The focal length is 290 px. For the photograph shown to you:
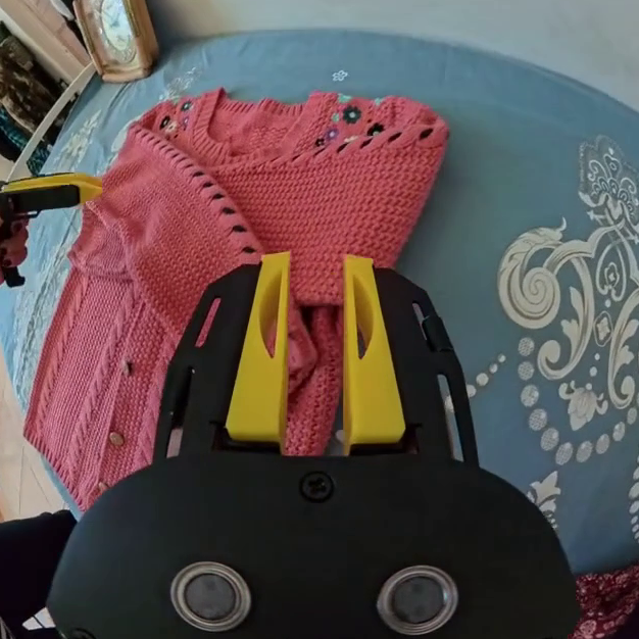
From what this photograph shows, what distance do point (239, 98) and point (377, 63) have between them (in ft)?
0.699

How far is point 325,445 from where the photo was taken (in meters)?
0.232

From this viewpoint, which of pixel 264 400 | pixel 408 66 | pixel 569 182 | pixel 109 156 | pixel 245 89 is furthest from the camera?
pixel 109 156

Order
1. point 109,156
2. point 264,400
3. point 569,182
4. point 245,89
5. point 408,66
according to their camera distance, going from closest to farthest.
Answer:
point 264,400 → point 569,182 → point 408,66 → point 245,89 → point 109,156

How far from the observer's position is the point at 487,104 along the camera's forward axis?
23.2cm

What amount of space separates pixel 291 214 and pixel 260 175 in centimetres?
6.3

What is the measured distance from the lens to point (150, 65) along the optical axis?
435mm

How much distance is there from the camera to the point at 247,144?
309 millimetres

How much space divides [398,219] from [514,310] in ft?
0.419

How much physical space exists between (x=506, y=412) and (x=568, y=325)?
0.093 metres

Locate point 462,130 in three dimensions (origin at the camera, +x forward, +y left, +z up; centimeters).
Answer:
(23.8, -15.8, 19.6)

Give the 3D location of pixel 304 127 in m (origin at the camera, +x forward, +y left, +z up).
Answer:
(0.281, 0.018, 0.222)

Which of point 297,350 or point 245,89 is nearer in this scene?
point 297,350

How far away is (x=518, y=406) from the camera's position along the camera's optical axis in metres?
0.200

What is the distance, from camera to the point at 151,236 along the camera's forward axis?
27.7 centimetres

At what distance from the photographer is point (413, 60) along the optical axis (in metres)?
0.262

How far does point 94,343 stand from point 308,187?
0.355m

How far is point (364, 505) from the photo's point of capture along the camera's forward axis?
4.9cm

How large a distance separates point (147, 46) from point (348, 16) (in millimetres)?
493

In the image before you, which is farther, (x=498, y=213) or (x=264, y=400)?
(x=498, y=213)

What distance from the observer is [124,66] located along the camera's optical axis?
0.462 metres

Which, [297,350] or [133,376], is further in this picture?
[133,376]

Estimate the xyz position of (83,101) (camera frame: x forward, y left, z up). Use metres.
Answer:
(0.541, 0.781, 0.656)
